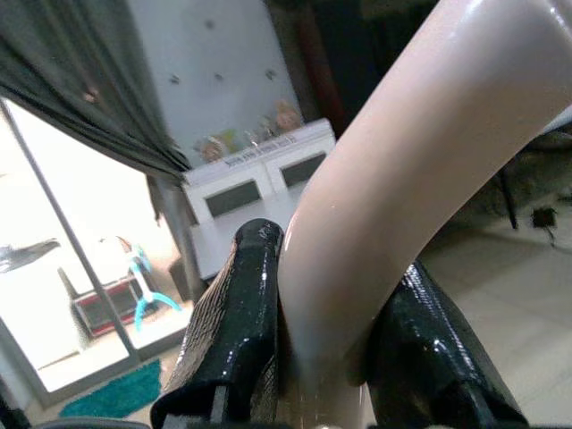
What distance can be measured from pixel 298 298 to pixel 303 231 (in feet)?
0.037

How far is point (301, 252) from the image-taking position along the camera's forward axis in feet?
0.206

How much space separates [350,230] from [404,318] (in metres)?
0.016

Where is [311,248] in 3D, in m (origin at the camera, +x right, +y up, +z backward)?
(0.004, -0.007, -0.062)

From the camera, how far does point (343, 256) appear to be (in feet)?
0.194

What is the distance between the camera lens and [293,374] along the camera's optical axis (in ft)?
0.220

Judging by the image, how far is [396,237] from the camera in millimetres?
60

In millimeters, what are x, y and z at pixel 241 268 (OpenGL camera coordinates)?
(-7, -10, -63)

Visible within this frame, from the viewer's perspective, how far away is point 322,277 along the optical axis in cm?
6.1

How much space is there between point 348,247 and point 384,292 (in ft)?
0.038

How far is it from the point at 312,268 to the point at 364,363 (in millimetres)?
22

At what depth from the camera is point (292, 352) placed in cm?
6.6

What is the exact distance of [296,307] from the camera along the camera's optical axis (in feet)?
0.207

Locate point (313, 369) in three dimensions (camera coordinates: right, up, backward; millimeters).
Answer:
(5, -30, -67)

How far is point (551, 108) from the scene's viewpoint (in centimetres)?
6.3

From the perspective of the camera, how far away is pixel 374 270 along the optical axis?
0.060 m
